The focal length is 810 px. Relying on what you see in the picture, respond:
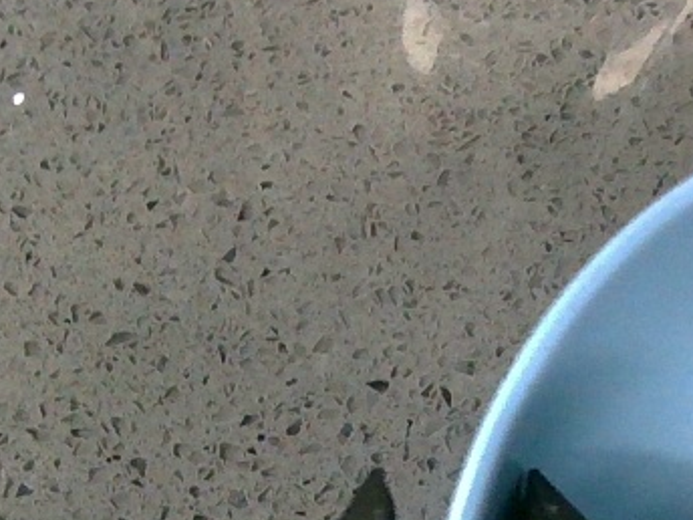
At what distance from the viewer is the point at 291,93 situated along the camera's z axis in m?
0.158

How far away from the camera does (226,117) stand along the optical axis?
0.156m

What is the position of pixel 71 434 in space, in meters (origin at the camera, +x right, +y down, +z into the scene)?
(-0.045, 0.029, 0.131)

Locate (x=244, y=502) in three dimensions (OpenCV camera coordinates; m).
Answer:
(-0.016, 0.039, 0.127)

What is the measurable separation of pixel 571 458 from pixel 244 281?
66 millimetres

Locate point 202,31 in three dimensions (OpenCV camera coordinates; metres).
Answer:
(-0.028, -0.045, 0.164)

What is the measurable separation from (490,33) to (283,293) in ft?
0.225

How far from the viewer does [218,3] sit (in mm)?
167

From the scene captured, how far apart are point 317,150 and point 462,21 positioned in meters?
0.042

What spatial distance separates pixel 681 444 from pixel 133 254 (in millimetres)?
95

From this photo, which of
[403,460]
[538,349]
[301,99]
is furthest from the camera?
[301,99]

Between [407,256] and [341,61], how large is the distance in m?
0.043

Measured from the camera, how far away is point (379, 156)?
0.152 meters

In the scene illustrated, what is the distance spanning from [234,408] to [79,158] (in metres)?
0.057

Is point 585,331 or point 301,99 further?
point 301,99

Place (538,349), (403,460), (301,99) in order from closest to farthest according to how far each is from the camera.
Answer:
(538,349) < (403,460) < (301,99)

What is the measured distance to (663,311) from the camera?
0.098 metres

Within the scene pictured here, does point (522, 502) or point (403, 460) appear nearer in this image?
point (522, 502)

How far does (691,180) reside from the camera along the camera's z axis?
8.7 cm

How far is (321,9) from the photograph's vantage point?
0.166 metres

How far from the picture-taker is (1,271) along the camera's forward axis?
143mm

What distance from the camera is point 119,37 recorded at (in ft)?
0.537
